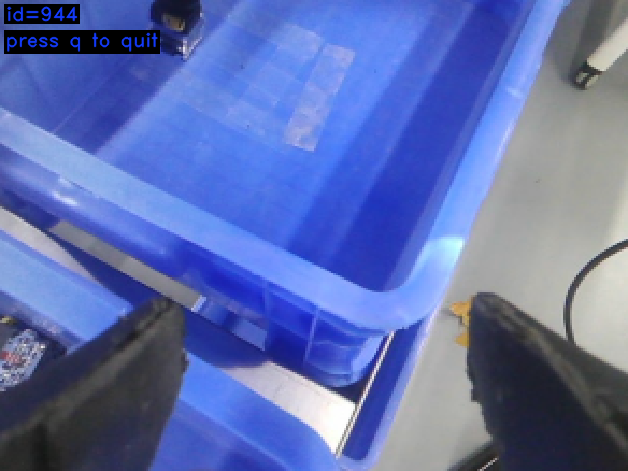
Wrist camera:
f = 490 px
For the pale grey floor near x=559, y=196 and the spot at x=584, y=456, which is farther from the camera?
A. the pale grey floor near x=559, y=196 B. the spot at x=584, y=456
A.
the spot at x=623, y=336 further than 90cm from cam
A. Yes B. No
A.
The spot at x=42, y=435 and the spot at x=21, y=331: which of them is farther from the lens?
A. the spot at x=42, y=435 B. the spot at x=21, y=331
B.
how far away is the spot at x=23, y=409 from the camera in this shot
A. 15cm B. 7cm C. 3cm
B.
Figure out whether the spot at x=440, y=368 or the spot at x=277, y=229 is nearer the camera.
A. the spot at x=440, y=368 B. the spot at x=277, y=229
B.
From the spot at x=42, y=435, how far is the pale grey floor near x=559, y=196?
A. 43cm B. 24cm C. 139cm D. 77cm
C.
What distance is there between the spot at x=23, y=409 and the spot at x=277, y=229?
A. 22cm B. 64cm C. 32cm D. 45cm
C.
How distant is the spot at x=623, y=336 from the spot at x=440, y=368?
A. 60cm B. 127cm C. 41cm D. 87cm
C.
